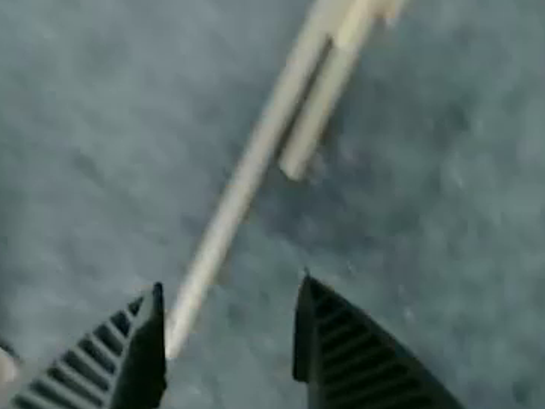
(1) Depth estimate for pixel (386, 320), please. Give it in cm. Answer in a sentence.
Solution: I'd say 23.8 centimeters.
(2) Looking at this photo, what's the depth of pixel (367, 271) (cm)? Answer in a sentence.
Solution: The depth is 24.0 centimeters.
(3) Pixel (494, 403) is how far from the camera (cm)? Answer in a sentence.
Solution: The camera is 22.7 centimeters from pixel (494, 403).
(4) What is the depth value of pixel (183, 21) (cm)? Tell me briefly.
Solution: Roughly 27.1 centimeters from the viewpoint.
(5) How far away from the viewer does pixel (150, 53) sit (cm)? Answer in a sentence.
Solution: It's 27.0 centimeters away.
(6) Depth to pixel (212, 243), please. Give it in cm. Answer in a sentence.
Solution: The depth is 24.9 centimeters.
(7) Let me know the depth of pixel (273, 244). Give it in cm. Answer in a sentence.
Solution: I'd say 24.6 centimeters.
